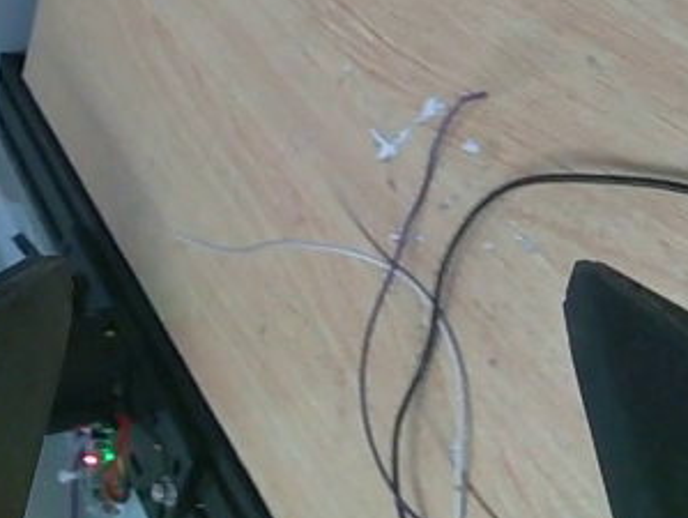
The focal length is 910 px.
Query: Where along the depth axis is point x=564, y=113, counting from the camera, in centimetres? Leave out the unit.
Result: 27.2
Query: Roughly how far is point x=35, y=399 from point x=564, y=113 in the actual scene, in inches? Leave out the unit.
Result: 7.4
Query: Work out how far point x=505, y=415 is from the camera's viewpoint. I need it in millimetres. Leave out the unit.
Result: 302
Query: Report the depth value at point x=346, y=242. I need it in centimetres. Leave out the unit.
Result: 36.4
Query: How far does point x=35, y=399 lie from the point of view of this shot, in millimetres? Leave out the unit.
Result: 135
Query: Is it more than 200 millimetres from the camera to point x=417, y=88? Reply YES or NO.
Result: YES
